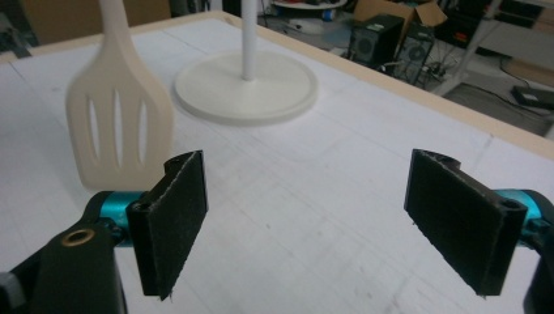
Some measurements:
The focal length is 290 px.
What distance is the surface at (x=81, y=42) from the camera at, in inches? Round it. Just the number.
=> 21
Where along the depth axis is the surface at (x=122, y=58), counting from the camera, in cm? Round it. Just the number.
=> 19
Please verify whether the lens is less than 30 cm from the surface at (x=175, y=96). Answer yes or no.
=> No
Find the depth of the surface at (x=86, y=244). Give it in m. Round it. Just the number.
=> 0.06
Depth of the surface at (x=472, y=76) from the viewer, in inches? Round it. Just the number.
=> 81
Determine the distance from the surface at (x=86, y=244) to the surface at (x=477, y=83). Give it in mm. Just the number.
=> 2460
